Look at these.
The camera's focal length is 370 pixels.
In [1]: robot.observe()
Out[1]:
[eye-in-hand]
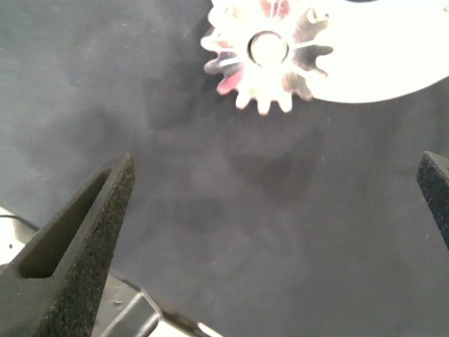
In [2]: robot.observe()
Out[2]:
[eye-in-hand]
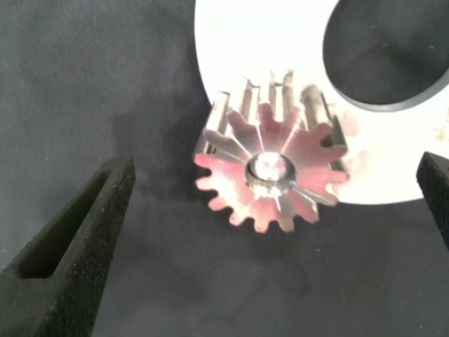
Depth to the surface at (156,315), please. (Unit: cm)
The camera is 23 centimeters from the surface at (156,315).
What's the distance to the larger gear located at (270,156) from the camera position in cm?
12 centimeters.
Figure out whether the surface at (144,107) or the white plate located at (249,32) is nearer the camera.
I'd say the white plate located at (249,32).
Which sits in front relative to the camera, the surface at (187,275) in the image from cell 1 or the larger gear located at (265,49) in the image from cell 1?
Going with the larger gear located at (265,49) in the image from cell 1.
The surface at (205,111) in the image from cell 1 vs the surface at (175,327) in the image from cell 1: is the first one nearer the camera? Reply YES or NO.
YES
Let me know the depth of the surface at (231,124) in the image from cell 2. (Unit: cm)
The surface at (231,124) in the image from cell 2 sits about 11 centimeters away.
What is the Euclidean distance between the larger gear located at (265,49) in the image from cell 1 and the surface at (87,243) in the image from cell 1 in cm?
Around 12 centimeters, point to point.
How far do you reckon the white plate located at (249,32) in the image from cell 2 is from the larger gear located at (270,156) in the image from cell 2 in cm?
Around 5 centimeters.
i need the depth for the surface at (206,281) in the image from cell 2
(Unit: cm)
It's 21 centimeters away.
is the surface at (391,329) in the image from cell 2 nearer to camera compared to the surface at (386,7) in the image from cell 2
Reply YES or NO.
NO
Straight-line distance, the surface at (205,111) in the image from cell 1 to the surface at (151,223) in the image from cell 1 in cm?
About 9 centimeters.
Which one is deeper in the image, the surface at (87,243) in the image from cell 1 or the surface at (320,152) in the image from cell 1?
That's the surface at (320,152) in the image from cell 1.
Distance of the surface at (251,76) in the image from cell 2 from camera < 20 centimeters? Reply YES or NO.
YES
